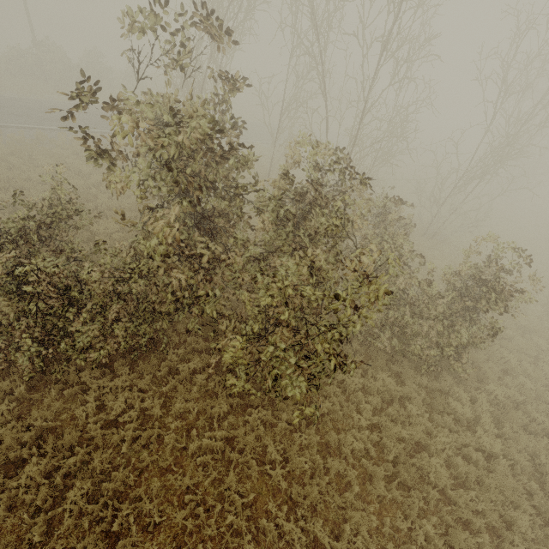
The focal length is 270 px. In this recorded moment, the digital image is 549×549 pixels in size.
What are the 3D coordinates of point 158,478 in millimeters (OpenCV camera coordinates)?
(-2645, 4636, 6246)

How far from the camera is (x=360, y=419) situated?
26.4ft

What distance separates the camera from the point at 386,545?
20.3ft

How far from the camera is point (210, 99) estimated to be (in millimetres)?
7035

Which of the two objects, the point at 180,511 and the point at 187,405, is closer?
the point at 180,511

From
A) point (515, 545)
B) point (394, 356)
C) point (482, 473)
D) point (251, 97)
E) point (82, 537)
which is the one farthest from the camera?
point (251, 97)

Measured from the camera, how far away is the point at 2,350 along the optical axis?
7.39 metres

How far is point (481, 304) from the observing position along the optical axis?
737 cm

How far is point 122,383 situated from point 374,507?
6.83 m

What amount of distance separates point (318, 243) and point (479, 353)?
30.7ft

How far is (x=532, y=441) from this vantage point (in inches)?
332

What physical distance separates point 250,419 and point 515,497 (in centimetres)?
735

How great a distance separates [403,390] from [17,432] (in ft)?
33.8

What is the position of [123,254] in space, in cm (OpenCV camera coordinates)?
(-337, -45, 611)

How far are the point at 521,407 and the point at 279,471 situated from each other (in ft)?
29.4

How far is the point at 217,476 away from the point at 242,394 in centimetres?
209

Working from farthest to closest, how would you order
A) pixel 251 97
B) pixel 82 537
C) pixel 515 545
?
pixel 251 97 → pixel 515 545 → pixel 82 537

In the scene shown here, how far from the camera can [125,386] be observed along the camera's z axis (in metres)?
7.24

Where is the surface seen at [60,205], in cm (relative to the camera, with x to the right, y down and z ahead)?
(-584, -188, 749)

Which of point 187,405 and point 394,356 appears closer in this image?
point 187,405

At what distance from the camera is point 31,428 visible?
242 inches

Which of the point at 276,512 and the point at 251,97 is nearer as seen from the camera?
the point at 276,512

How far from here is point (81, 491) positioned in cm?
542
